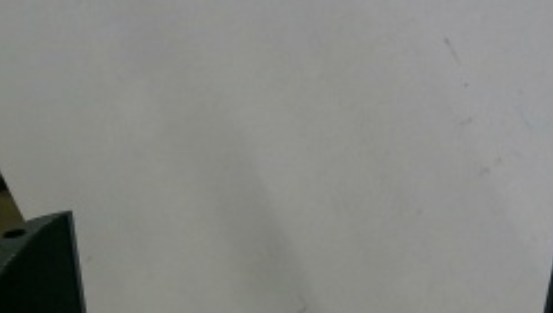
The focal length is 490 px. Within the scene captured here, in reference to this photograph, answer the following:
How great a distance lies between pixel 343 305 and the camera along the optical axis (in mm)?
242

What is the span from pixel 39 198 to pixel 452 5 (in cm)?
24.2

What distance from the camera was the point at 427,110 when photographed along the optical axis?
26.5 cm

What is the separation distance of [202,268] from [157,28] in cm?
13.0

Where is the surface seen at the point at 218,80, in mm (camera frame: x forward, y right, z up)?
(264, -31, 40)

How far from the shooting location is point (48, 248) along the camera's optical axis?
87 millimetres

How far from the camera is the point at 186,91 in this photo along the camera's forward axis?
262 mm

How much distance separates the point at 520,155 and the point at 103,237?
0.22 metres

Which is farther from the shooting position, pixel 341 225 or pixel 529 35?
pixel 529 35

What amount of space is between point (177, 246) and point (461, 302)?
5.71 inches

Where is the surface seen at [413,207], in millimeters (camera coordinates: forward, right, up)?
(253, 70, -26)

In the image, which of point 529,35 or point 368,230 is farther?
point 529,35

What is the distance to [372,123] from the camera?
262 millimetres

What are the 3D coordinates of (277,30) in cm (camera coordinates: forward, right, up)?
(27.1, 0.0, 6.7)

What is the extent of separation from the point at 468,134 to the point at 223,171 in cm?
12.9

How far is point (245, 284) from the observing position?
0.24 metres

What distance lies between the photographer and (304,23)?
0.27 meters

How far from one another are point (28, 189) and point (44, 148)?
0.02 meters

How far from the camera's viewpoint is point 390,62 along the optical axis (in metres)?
0.27

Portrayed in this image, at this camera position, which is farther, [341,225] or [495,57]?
[495,57]

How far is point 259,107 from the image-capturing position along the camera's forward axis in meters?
0.26
